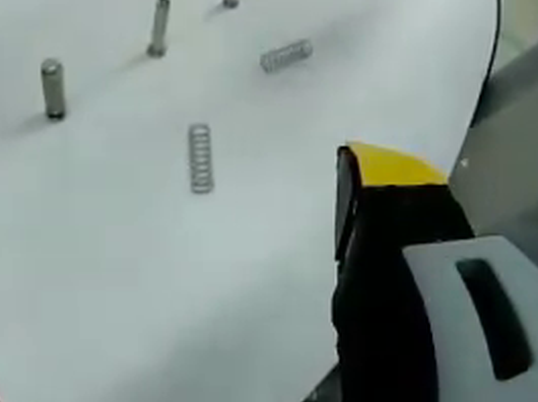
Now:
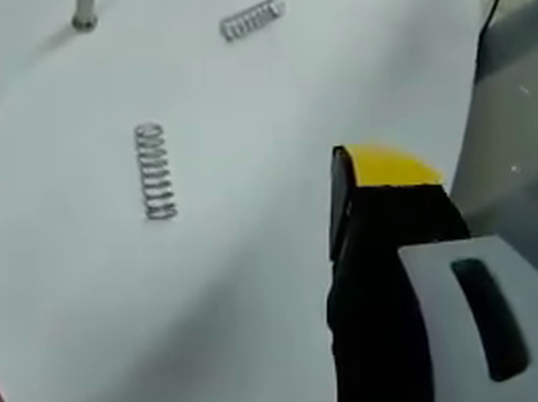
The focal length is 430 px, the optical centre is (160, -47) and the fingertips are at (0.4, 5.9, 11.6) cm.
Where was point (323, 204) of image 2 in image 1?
[330, 200]
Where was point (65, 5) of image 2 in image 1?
[143, 36]
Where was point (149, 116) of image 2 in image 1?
[201, 120]
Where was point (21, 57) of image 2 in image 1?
[104, 74]
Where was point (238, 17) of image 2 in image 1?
[275, 53]
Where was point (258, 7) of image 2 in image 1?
[292, 46]
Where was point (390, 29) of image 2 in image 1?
[403, 68]
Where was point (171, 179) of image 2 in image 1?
[213, 172]
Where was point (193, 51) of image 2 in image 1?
[240, 79]
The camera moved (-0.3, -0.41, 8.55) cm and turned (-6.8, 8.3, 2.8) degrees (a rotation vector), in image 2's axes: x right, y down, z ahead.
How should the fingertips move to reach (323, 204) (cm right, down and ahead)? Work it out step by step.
In image 1: (330, 200)
Lens distortion: significant, but it mostly cancels in the depth
Without the rotation = (330, 200) rotated by (6.8, -8.3, -2.8) degrees = (264, 121)
Parallax in y = 121 - 204 = -83 px
Pixels from centre = 121 - (-47) = 168 px
Depth = (focal length · move down - pixels from centre · move ahead) / parallax = (430 · (-0.41) - 168 · 8.55) / (-83) = (-176.3 - 1436.4) / (-83) = -1612.7 / (-83) = 19.4 cm
Right of the camera ≈ 9.0 cm
Down from the camera ≈ 13.7 cm
From the fingertips = (right, down, depth) - fingertips = (9.0, 13.7, 19.4) - (0.4, 5.9, 11.6) = (8.6, 7.8, 7.8) cm
Would closing now pinch that exact spot? no
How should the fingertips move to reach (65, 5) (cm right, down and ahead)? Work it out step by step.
In image 1: (143, 36)
Lens distortion: too large to triangulate
Depth by eye ≈ 28.7 cm
Right of the camera = (x - centre x) · depth / focal length = (65 - 160) · 28.7 / 430 = -6.3 cm
Down from the camera = (y - centre y) · depth / focal length = (5 - (-47)) · 28.7 / 430 = 3.5 cm
From the fingertips = (right, down, depth) - fingertips = (-6.3, 3.5, 28.7) - (0.4, 5.9, 11.6) = (-6.7, -2.4, 17.1) cm
Would closing now pinch that exact spot? no
